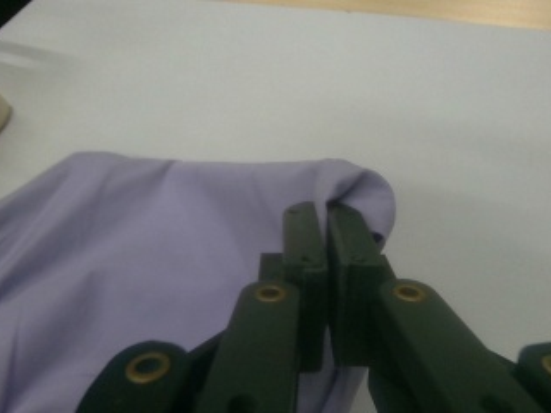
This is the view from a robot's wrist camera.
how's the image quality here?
it's a bit soft and grainy, with fairly dim lighting.
Please compute the straight-line distance between the garment at (119, 258) and the point at (362, 88).
17.6 centimetres
So how far away from us is the garment at (119, 258) in this picture?
20.1 centimetres
closer to camera: the point at (362, 88) or the point at (359, 348)?
The point at (359, 348)
is the point at (154, 24) closer than 50 centimetres to the camera
Yes
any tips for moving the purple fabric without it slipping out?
keep a firm grip, lift slowly
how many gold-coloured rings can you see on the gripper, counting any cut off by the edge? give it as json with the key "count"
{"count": 4}
